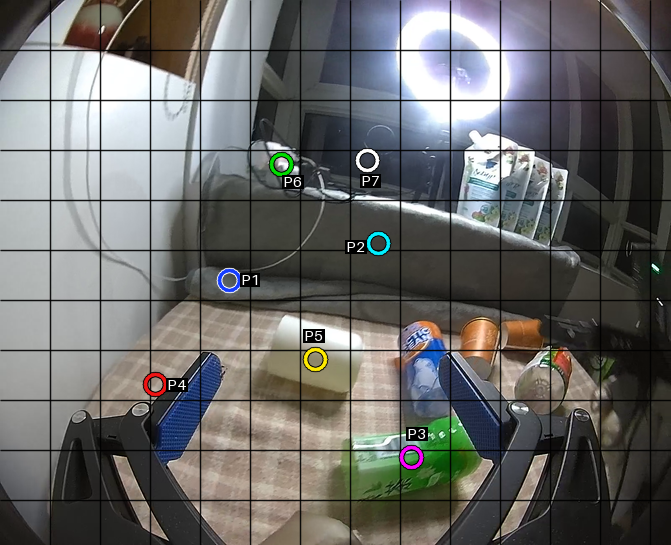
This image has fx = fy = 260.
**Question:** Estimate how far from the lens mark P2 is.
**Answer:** approximately 0.428 meters

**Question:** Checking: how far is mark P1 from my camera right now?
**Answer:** approximately 0.418 meters

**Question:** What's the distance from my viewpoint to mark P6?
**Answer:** approximately 0.401 meters

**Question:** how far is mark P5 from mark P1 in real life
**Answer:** approximately 0.238 meters

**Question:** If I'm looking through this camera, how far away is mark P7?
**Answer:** approximately 1.111 meters

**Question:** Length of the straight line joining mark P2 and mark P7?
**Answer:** approximately 0.847 meters

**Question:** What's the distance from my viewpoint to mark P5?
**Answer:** approximately 0.259 meters

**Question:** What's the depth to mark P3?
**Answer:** approximately 0.155 meters

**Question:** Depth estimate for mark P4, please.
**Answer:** approximately 0.229 meters

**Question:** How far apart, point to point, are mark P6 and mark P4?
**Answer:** approximately 0.379 meters

